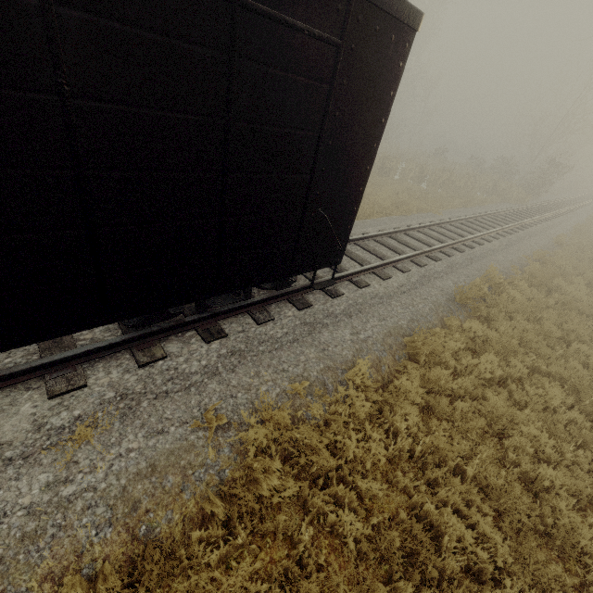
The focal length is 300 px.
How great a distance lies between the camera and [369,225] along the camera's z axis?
12250 millimetres

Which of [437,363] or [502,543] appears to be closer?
[502,543]

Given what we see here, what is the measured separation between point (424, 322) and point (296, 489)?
5.10 m

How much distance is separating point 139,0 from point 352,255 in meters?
7.45

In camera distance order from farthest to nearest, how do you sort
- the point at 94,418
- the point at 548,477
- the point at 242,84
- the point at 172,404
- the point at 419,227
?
the point at 419,227
the point at 548,477
the point at 172,404
the point at 94,418
the point at 242,84

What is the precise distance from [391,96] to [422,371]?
467cm

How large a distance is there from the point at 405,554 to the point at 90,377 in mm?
4594

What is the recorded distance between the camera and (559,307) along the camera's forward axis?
9680 millimetres

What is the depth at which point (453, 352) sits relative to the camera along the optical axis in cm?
682

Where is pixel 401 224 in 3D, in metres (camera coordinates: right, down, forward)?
(4.54, -3.10, 12.81)

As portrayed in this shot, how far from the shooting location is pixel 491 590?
336cm

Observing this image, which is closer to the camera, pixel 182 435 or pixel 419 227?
pixel 182 435

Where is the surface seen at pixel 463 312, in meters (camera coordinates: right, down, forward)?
(4.72, 0.46, 8.38)

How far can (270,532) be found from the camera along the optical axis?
3.59 meters

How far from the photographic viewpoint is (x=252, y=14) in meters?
2.61

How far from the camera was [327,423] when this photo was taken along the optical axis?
4.83 meters

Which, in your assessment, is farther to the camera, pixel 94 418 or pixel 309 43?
pixel 94 418

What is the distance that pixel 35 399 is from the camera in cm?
364

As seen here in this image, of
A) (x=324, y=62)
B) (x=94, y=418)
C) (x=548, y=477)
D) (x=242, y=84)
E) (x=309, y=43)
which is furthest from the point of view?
(x=548, y=477)

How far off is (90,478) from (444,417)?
5.27m

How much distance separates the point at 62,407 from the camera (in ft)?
12.0

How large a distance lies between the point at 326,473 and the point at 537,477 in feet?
10.9

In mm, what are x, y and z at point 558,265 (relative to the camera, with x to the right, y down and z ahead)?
(11711, -1389, 13266)
